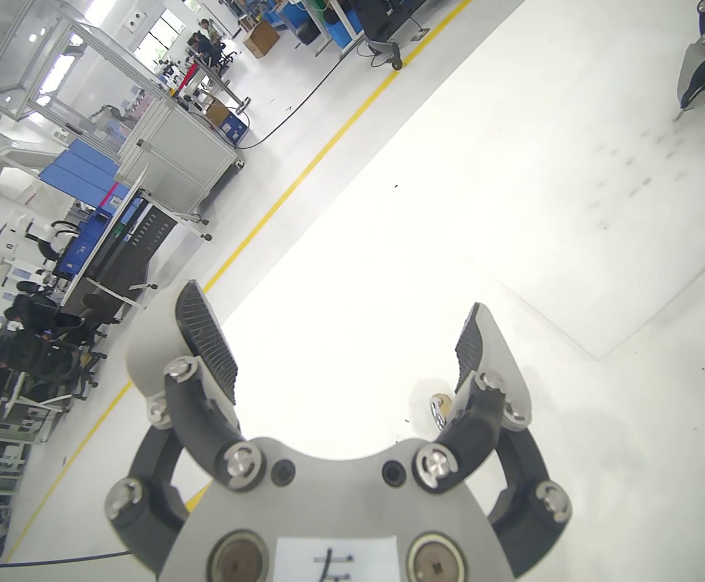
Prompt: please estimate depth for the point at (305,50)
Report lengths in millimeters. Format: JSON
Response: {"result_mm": 3191}

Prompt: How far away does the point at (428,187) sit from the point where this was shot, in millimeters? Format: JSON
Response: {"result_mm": 357}

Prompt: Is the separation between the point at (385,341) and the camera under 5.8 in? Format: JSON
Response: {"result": false}

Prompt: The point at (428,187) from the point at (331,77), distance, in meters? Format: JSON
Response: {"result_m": 2.76}

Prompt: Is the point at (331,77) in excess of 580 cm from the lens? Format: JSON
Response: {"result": false}

